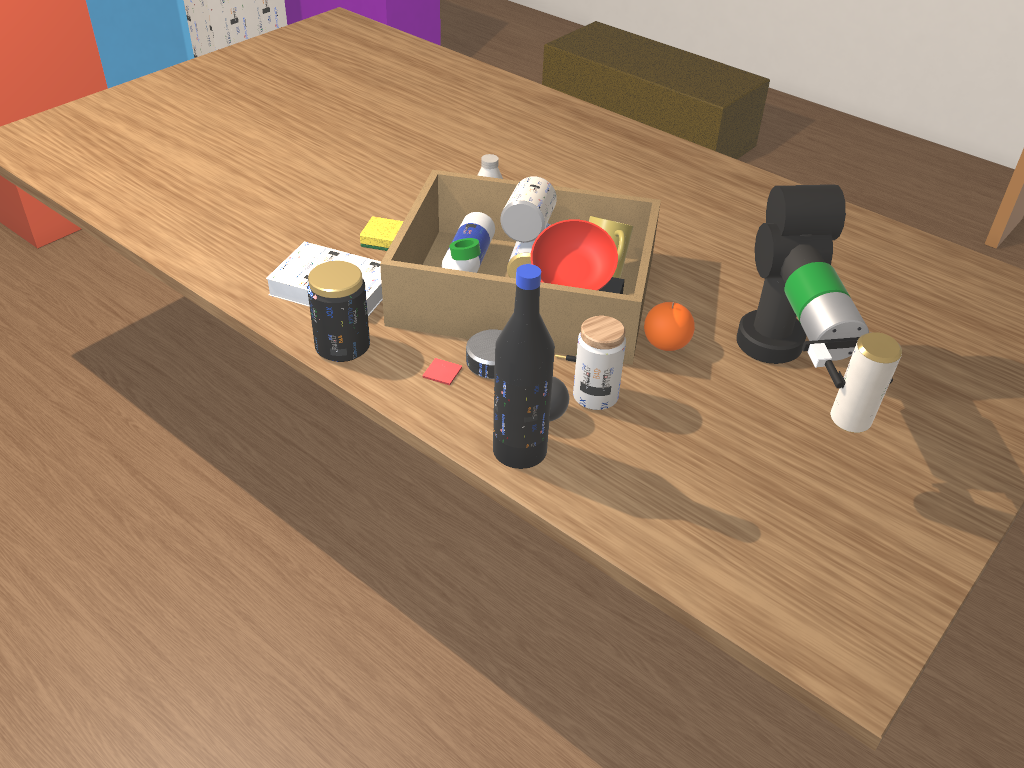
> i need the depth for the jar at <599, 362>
Around 1.38 metres.
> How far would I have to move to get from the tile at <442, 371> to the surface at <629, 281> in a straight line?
Around 0.40 metres.
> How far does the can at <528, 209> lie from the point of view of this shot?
Around 1.58 metres.
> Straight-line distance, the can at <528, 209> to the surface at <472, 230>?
Around 0.13 metres.
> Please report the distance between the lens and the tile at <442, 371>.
Around 1.49 metres.
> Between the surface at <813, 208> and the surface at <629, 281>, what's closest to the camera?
The surface at <813, 208>.
